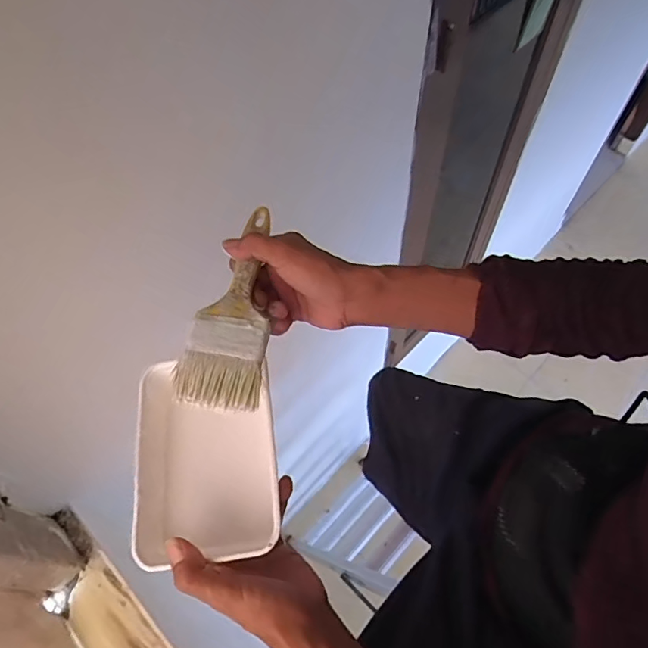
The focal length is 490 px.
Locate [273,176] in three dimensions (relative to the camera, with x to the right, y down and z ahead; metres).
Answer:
(-0.115, -0.337, 1.120)

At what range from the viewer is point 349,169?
1.130 meters

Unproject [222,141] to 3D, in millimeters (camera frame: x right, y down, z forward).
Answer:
(-214, -383, 1034)

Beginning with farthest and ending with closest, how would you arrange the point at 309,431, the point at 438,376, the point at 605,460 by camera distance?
the point at 309,431 → the point at 438,376 → the point at 605,460

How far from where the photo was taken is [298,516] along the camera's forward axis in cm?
232.2

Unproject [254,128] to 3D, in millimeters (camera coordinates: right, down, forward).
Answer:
(-144, -406, 1020)

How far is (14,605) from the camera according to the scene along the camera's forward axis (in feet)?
2.135

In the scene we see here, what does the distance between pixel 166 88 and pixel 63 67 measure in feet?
0.898

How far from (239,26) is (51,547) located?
0.918 metres

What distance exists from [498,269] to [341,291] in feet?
0.458

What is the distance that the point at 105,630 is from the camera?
2.390 feet

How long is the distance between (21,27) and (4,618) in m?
0.703

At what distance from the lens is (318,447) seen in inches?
91.67

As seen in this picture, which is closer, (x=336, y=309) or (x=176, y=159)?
(x=336, y=309)

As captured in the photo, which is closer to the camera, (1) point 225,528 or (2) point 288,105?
(1) point 225,528

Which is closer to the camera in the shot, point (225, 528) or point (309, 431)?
point (225, 528)

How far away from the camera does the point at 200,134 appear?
3.291 ft

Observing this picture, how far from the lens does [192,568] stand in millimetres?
346

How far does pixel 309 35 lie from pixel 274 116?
0.188 metres

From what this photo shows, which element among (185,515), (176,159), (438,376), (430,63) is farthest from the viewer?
(438,376)

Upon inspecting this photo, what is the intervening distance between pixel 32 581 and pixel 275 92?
35.79 inches

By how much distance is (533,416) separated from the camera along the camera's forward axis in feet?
2.072

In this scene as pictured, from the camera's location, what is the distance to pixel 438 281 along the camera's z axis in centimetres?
41.6
